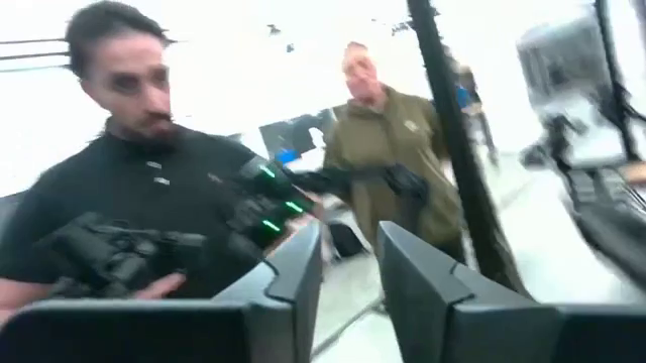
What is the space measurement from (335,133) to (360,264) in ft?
7.123

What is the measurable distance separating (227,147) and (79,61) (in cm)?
33.5

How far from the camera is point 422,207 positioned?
51.66 inches

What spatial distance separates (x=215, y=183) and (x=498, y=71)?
4739mm

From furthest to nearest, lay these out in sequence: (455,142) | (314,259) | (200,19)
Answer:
(200,19)
(455,142)
(314,259)

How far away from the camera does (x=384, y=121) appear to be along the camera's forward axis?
4.379ft

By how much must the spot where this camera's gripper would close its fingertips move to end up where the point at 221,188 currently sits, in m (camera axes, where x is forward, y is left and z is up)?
(0.638, 0.239, 0.006)

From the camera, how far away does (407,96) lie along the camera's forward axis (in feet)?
4.367

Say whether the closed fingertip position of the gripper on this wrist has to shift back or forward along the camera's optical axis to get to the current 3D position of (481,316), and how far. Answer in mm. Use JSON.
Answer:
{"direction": "back", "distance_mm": 57}

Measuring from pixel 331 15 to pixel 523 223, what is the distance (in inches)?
98.52

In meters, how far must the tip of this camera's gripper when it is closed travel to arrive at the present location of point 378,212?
1.276

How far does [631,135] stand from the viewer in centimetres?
146.5

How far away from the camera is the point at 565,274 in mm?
2017

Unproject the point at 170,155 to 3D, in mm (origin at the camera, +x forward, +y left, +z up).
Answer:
(722, 336, 59)

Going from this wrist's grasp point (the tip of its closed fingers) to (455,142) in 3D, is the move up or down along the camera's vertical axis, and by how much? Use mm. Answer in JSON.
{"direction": "up", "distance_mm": 73}

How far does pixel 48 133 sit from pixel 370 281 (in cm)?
337.3

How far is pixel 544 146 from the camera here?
1478 millimetres

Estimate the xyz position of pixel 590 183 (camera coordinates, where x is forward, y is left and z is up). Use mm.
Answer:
(1468, -1223, -3)

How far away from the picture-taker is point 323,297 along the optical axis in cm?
289.9

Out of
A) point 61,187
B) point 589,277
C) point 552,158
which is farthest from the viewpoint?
point 589,277

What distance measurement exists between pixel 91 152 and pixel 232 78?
3.565m

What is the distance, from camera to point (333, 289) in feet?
9.784

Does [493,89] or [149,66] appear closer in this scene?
[149,66]

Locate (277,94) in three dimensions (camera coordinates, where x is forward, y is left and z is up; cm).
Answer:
(423.2, 57.6, 114.1)

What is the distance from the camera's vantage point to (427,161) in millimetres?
1308

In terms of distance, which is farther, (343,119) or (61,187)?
(343,119)

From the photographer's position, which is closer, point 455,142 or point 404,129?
point 455,142
